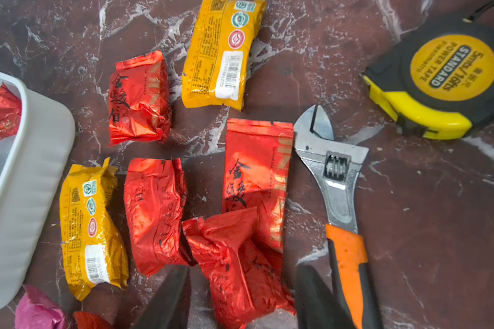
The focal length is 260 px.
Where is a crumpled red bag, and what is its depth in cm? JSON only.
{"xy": [230, 246], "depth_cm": 16.5}
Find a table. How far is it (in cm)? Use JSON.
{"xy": [477, 222], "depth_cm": 16.3}
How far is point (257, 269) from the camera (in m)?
0.176
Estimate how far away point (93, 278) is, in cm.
22.6
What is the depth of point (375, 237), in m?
0.181
